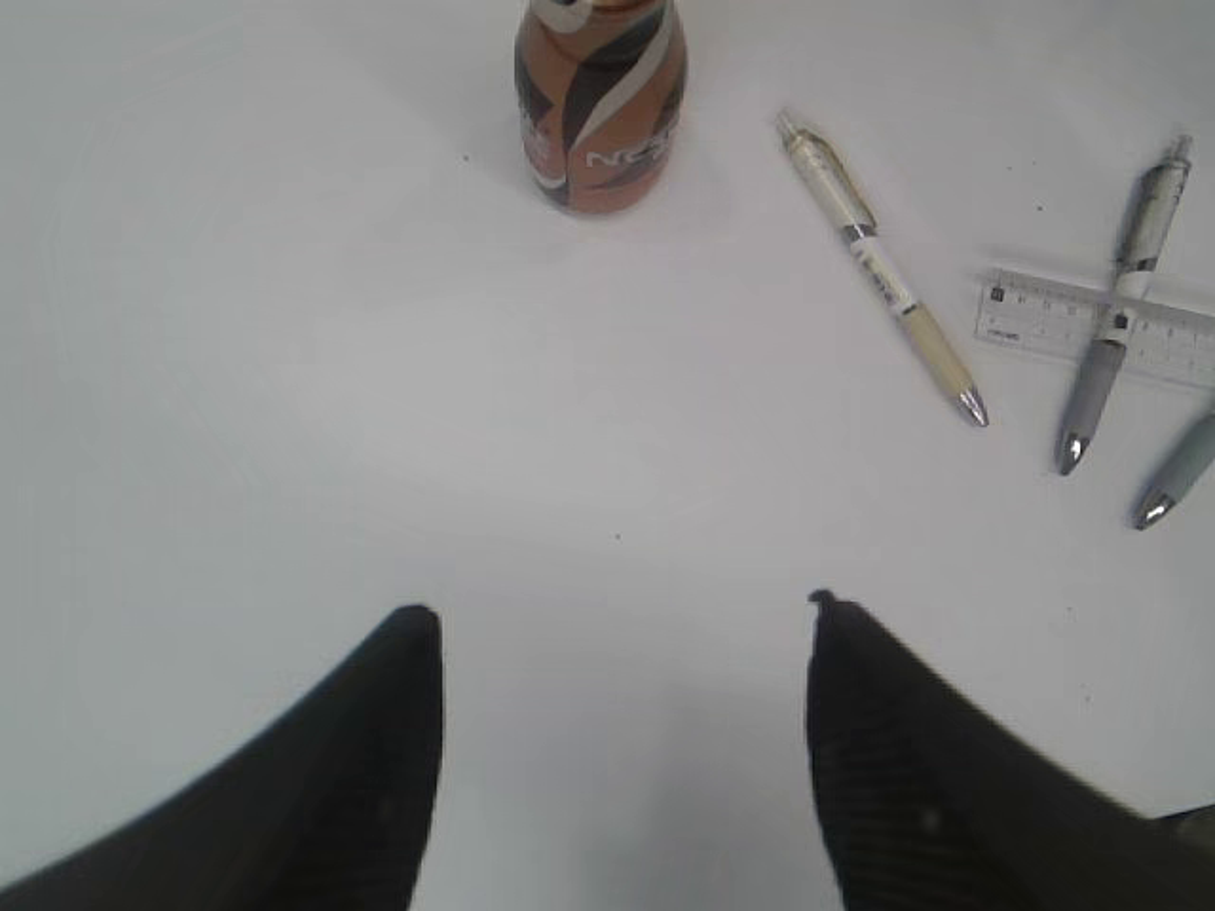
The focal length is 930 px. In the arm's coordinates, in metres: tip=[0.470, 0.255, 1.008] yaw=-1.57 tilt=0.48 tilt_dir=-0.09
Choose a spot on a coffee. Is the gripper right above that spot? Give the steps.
Coffee: at (598, 105)
Where the gripper would land: (589, 577)
Gap right in the picture ~ 0.000 m
Gap up in the picture ~ 0.147 m
Picture right, in the arm's axes = (cos(yaw), sin(yaw)) = (cos(-1.57), sin(-1.57)) = (0.001, -1.000)
Picture up, in the arm's axes = (-sin(yaw), cos(yaw)) = (1.000, 0.001)
Move = gap right * picture right + gap up * picture up = 0.000 * (0.001, -1.000) + 0.147 * (1.000, 0.001) = (0.147, 0.000) m
Target = tip + move = (0.470, 0.255) + (0.147, 0.000) = (0.617, 0.255) m
Length of the move = sqrt(0.147**2 + 0.000**2) = 0.147 m
Lined up (within 0.02 m)? 0.147 >= 0.02, so no
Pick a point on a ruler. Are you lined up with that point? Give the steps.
Ruler: at (1026, 304)
Where the gripper would land: (589, 577)
Gap right in the picture ~ 0.174 m
Gap up in the picture ~ 0.111 m
Picture right, in the arm's axes = (cos(yaw), sin(yaw)) = (cos(-1.57), sin(-1.57)) = (0.001, -1.000)
Picture up, in the arm's axes = (-sin(yaw), cos(yaw)) = (1.000, 0.001)
Move = gap right * picture right + gap up * picture up = 0.174 * (0.001, -1.000) + 0.111 * (1.000, 0.001) = (0.111, -0.174) m
Target = tip + move = (0.470, 0.255) + (0.111, -0.174) = (0.581, 0.081) m
Length of the move = sqrt(0.111**2 + (-0.174)**2) = 0.206 m
Lined up (within 0.02 m)? 0.206 >= 0.02, so no
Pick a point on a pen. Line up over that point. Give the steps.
Pen: at (883, 264)
Where the gripper would land: (589, 577)
Gap right in the picture ~ 0.115 m
Gap up in the picture ~ 0.124 m
Picture right, in the arm's axes = (cos(yaw), sin(yaw)) = (cos(-1.57), sin(-1.57)) = (0.001, -1.000)
Picture up, in the arm's axes = (-sin(yaw), cos(yaw)) = (1.000, 0.001)
Move = gap right * picture right + gap up * picture up = 0.115 * (0.001, -1.000) + 0.124 * (1.000, 0.001) = (0.124, -0.115) m
Target = tip + move = (0.470, 0.255) + (0.124, -0.115) = (0.594, 0.140) m
Length of the move = sqrt(0.124**2 + (-0.115)**2) = 0.169 m
Lined up to begin with (within 0.02 m)? 0.169 >= 0.02, so no
